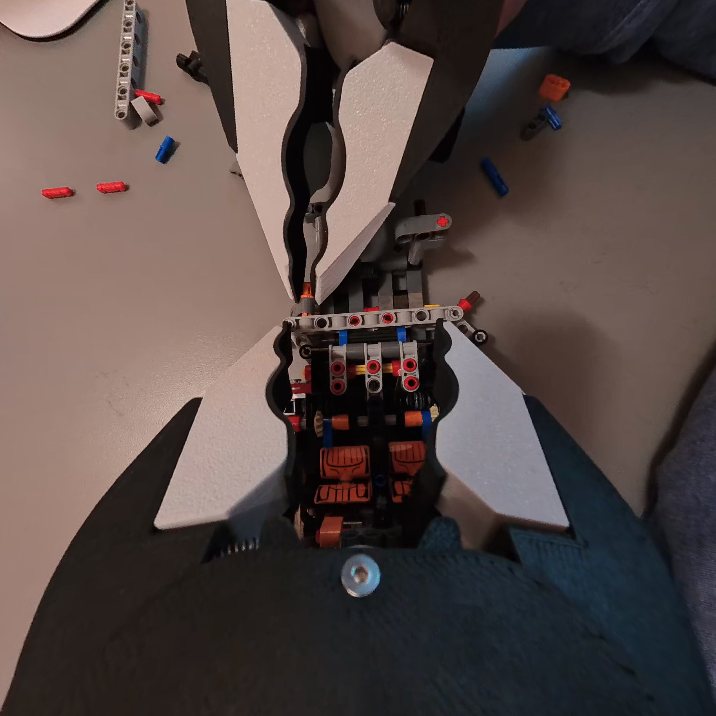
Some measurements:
Operator: Compare the depth of the spot at (227, 543) and the spot at (686, 586). Which is farther?
Robot: It's the spot at (686, 586).
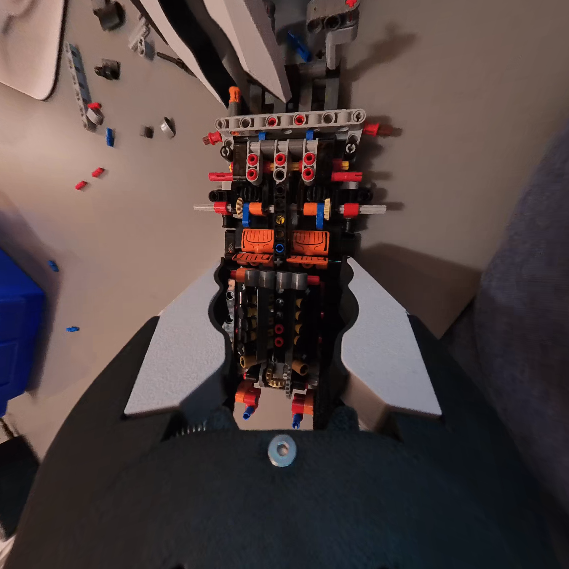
Operator: Compare the depth of the spot at (228, 37) and the spot at (561, 204). Which is farther?
Robot: It's the spot at (228, 37).
